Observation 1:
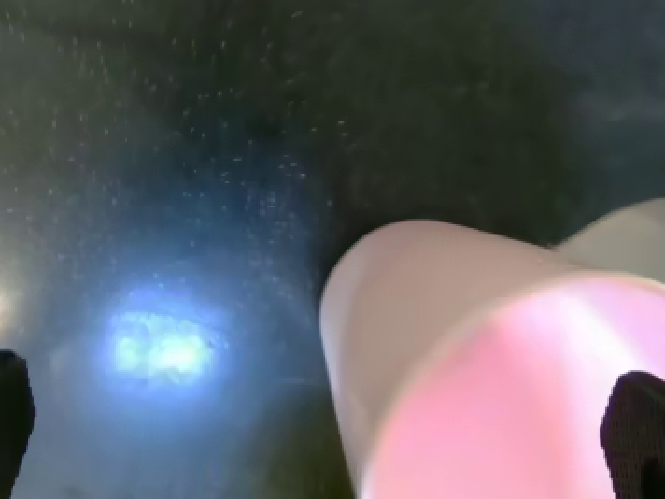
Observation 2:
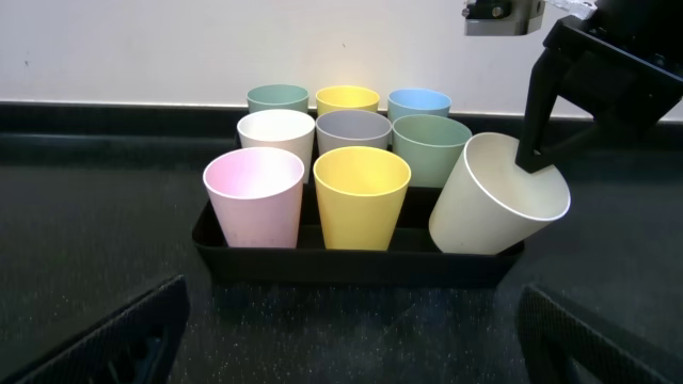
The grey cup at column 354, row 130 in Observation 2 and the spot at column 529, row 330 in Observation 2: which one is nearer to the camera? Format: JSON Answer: {"result": "spot at column 529, row 330 in Observation 2"}
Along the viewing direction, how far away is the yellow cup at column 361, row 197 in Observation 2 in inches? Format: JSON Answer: {"result_in": 9.4}
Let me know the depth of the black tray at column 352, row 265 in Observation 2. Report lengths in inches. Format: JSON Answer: {"result_in": 10.5}
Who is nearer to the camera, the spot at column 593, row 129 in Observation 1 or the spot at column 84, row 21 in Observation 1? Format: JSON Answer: {"result": "spot at column 84, row 21 in Observation 1"}
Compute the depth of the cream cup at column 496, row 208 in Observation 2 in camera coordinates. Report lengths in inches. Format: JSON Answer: {"result_in": 8.9}
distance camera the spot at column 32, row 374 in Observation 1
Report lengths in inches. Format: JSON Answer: {"result_in": 6.6}
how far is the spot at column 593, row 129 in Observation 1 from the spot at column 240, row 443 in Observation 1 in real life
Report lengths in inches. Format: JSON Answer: {"result_in": 5.9}
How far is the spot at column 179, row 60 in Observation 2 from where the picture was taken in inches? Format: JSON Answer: {"result_in": 17.7}
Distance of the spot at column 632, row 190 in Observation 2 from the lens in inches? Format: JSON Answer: {"result_in": 16.6}
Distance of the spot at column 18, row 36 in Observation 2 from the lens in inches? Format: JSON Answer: {"result_in": 17.2}
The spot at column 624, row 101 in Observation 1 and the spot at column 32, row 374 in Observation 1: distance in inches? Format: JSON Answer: {"result_in": 7.8}
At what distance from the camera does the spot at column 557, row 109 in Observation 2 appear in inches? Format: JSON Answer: {"result_in": 18.8}
